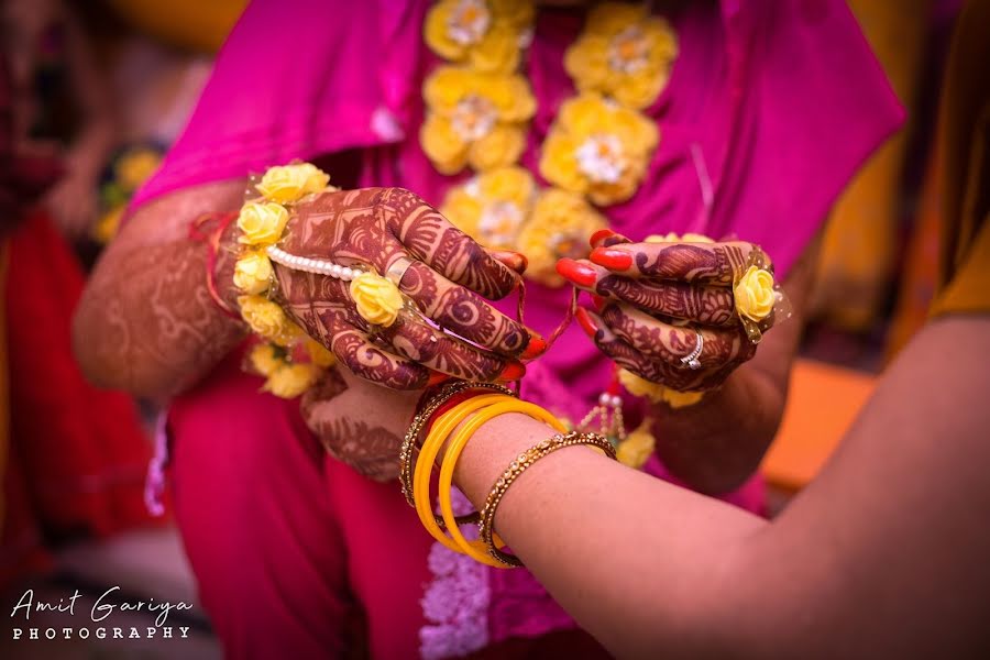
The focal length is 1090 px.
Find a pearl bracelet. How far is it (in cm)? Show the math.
Location: (311, 264)
Edges: (265, 252), (360, 274)
Apparent size = sqrt((360 - 265)^2 + (274 - 252)^2) = 98 px
Real size: about 4.3 cm
Depth = focal length * real size / apparent size = 1090 * 4.3 / 98 = 47.8 cm
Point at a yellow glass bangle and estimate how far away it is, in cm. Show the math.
Location: (455, 453)
Edges: (455, 541), (506, 400)
Apparent size = sqrt((506 - 455)^2 + (541 - 400)^2) = 150 px
Real size: about 6.5 cm
Depth = focal length * real size / apparent size = 1090 * 6.5 / 150 = 47.2 cm
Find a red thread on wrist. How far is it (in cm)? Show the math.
Location: (212, 253)
Edges: (208, 213), (223, 312)
Apparent size = sqrt((223 - 208)^2 + (312 - 213)^2) = 100 px
Real size: about 5.3 cm
Depth = focal length * real size / apparent size = 1090 * 5.3 / 100 = 57.8 cm
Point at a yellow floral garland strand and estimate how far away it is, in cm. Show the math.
Location: (262, 277)
Edges: (271, 167), (282, 396)
Apparent size = sqrt((282 - 271)^2 + (396 - 167)^2) = 229 px
Real size: about 10.9 cm
Depth = focal length * real size / apparent size = 1090 * 10.9 / 229 = 51.9 cm
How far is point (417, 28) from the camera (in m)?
0.638
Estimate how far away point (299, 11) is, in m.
0.637
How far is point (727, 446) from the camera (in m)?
0.596
